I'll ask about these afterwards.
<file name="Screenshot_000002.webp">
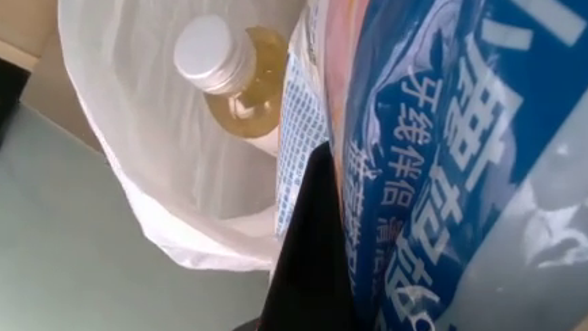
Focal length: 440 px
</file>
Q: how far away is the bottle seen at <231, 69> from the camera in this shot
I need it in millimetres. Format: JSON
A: {"result_mm": 225}
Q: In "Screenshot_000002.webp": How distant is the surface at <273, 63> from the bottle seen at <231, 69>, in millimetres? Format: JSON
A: {"result_mm": 31}
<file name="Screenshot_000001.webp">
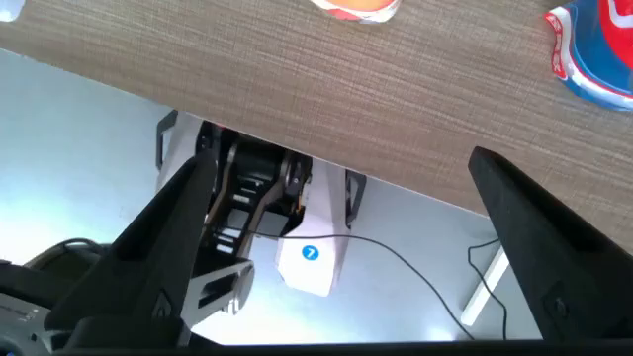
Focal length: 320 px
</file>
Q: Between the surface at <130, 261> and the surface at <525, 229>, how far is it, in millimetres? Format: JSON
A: {"result_mm": 105}
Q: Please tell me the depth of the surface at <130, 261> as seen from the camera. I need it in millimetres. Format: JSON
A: {"result_mm": 75}
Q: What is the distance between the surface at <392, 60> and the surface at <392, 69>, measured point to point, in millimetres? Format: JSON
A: {"result_mm": 6}
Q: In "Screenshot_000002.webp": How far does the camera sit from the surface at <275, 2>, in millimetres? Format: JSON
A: {"result_mm": 373}
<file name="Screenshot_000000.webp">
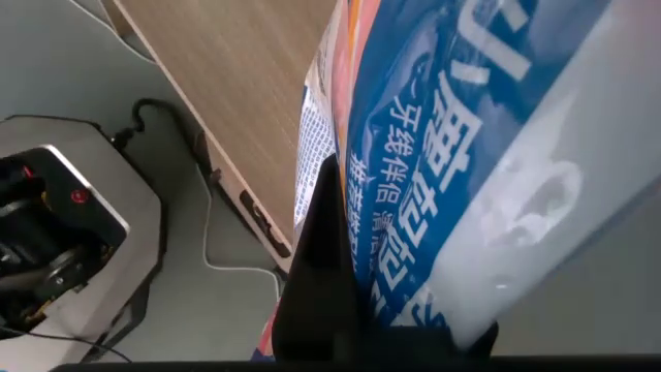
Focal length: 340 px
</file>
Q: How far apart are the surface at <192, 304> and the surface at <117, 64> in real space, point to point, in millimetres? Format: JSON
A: {"result_mm": 729}
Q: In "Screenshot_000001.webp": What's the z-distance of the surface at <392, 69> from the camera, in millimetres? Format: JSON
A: {"result_mm": 233}
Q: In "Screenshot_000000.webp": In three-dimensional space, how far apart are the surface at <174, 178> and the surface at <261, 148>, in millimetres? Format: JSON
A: {"result_mm": 734}
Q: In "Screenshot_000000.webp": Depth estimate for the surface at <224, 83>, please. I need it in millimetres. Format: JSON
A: {"result_mm": 352}
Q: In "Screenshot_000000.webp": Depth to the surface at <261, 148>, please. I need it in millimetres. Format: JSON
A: {"result_mm": 355}
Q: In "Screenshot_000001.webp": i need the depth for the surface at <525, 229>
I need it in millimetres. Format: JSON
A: {"result_mm": 92}
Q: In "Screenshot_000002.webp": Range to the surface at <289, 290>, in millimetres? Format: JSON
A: {"result_mm": 75}
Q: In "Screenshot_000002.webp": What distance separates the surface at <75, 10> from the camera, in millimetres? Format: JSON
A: {"result_mm": 263}
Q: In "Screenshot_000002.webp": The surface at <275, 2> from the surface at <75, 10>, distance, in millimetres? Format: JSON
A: {"result_mm": 163}
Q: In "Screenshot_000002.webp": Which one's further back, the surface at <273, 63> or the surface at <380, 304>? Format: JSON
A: {"result": "surface at <273, 63>"}
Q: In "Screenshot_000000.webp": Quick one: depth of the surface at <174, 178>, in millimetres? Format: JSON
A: {"result_mm": 981}
